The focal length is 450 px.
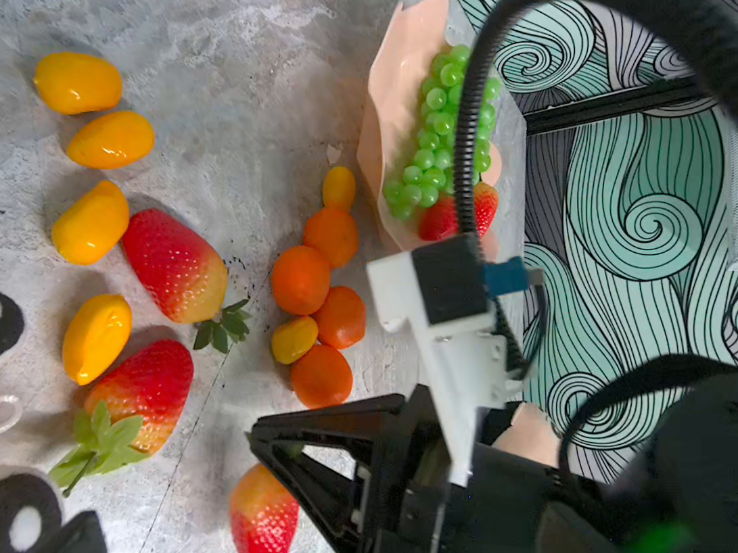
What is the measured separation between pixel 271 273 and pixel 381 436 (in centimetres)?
14.3

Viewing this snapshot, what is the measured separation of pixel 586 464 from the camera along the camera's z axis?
799 millimetres

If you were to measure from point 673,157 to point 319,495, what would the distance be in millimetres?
844

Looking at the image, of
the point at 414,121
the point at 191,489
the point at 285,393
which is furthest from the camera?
the point at 414,121

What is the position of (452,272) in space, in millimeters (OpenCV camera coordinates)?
(32, -2, 190)

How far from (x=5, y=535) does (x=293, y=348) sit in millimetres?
181

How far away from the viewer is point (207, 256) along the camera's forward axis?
0.741ft

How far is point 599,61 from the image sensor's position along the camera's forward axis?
31.32 inches

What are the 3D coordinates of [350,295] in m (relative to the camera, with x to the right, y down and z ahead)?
(-0.016, 0.013, 0.332)

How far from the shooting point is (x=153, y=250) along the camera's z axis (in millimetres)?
209

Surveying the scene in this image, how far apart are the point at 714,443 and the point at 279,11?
0.326 metres

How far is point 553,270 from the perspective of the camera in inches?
34.59

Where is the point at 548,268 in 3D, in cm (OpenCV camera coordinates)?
(32.6, -1.5, 88.4)

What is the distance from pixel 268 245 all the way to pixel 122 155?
0.387 ft

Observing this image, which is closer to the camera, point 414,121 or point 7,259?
point 7,259

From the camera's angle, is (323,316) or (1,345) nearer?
(1,345)

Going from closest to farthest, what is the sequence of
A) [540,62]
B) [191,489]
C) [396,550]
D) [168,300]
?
[396,550], [168,300], [191,489], [540,62]

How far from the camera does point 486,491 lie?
0.191m

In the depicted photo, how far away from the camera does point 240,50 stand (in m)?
0.286

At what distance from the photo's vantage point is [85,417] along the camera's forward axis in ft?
0.605

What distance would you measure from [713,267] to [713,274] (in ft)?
0.036

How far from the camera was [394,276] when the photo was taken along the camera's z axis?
7.69 inches
